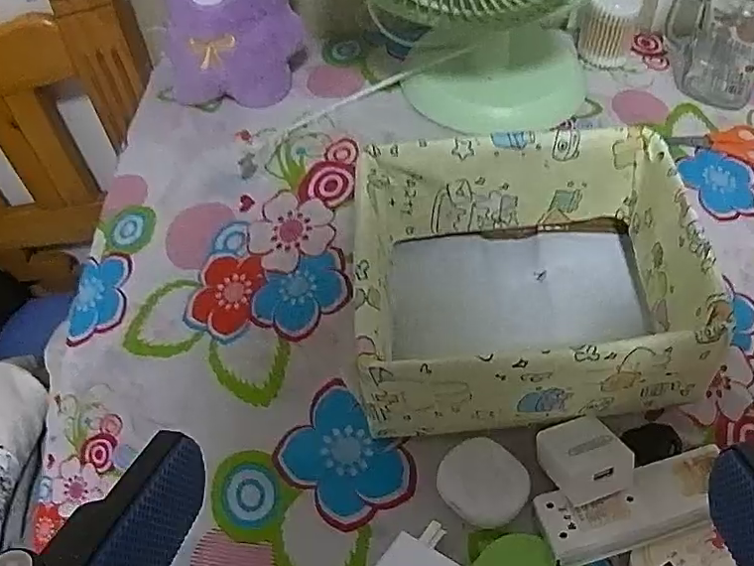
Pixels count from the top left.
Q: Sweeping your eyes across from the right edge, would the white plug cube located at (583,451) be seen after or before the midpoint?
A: Before.
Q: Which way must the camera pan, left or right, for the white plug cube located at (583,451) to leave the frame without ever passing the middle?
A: Left.
